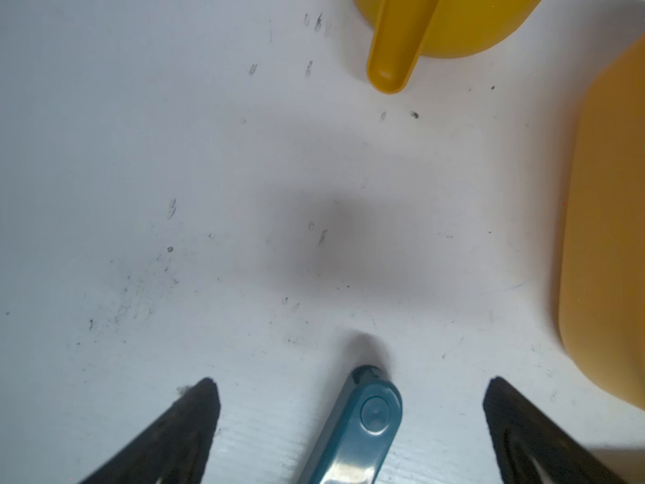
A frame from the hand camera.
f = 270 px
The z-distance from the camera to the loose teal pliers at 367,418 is 14.2 cm.
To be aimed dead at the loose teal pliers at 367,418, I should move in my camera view down.
